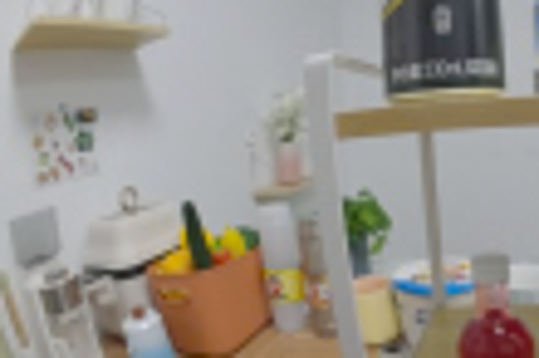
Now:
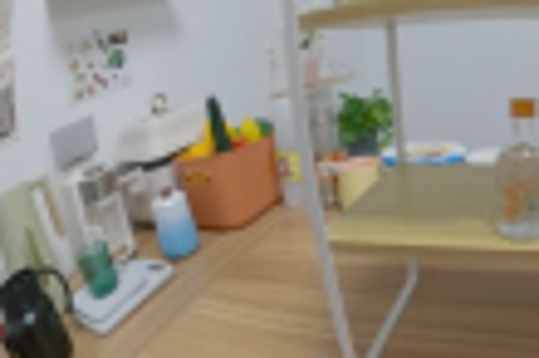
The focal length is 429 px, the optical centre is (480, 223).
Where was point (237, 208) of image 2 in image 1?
[222, 334]
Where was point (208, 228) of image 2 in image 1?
[190, 355]
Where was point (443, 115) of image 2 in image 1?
hidden
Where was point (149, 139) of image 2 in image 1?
[118, 243]
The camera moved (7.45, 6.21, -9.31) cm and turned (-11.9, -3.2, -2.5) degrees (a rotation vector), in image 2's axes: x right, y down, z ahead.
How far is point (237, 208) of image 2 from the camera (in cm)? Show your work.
Match in image 1: (222, 334)
Lens distortion: too large to triangulate
Depth by eye ≈ 70.0 cm
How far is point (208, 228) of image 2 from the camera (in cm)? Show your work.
Match in image 1: (190, 355)
Lens distortion: too large to triangulate
Depth by eye ≈ 72.1 cm
